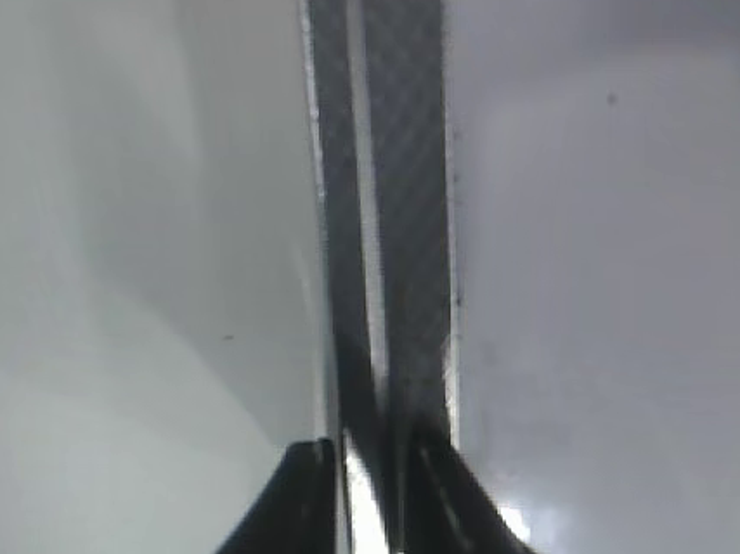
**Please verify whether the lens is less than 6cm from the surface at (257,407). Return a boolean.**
false

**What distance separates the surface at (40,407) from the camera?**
about 12.2cm

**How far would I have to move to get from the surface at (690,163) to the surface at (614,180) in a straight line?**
about 1.0cm

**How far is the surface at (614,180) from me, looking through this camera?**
about 11.4cm

